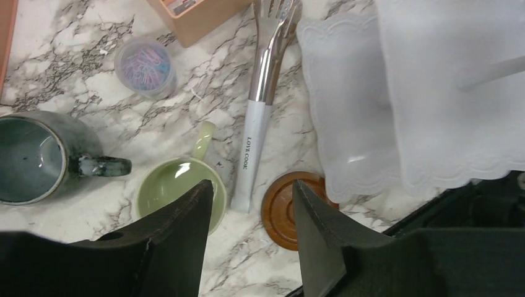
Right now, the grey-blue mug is 29.1 centimetres from the gripper tips.
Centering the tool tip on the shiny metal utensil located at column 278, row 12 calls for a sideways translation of 2.5 centimetres right.
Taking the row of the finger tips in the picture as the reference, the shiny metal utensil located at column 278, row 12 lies above it.
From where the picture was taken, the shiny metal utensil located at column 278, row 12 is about 32.2 centimetres away.
